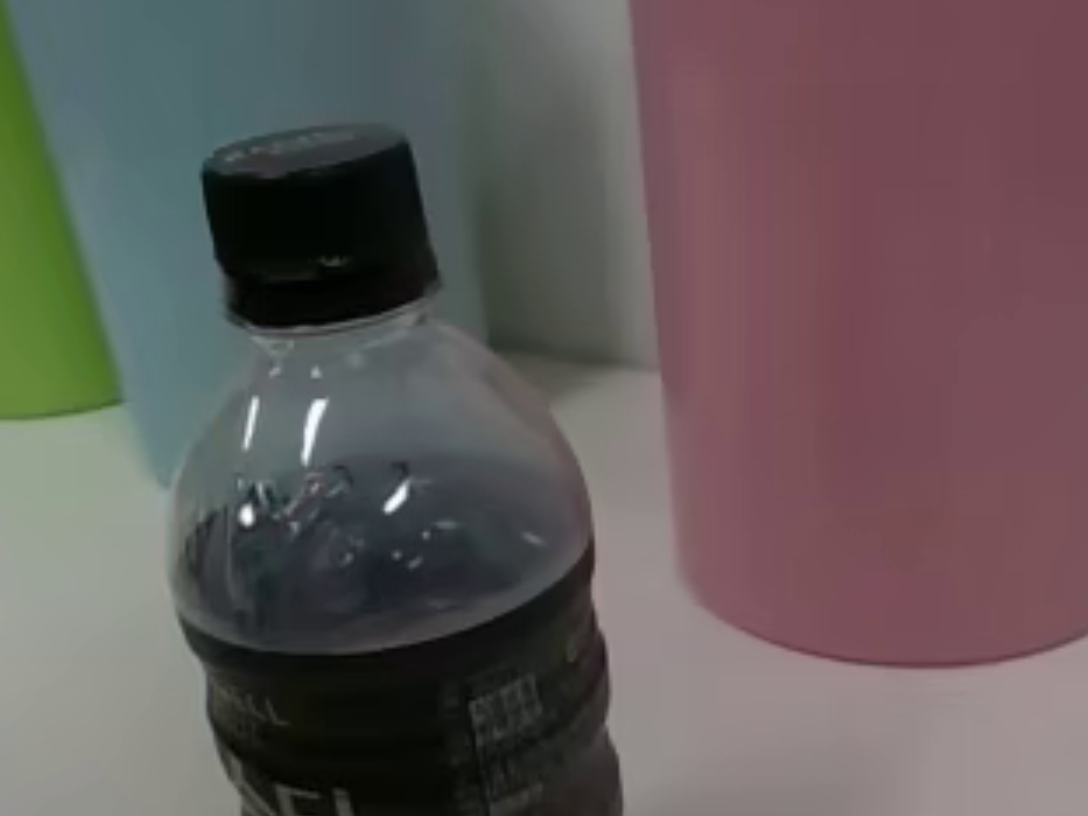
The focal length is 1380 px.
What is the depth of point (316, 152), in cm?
19.0
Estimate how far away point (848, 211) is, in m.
0.34
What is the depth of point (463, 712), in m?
0.21
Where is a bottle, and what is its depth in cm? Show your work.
Position in the image: (411, 677)
Edges: (199, 668), (596, 623)
Size in the image = sqrt((596 - 199)^2 + (668 - 623)^2) = 400 px
Actual size ≈ 6.2 cm
Depth = focal length * actual size / size in the image = 1380 * 6.2 / 400 = 21.4 cm
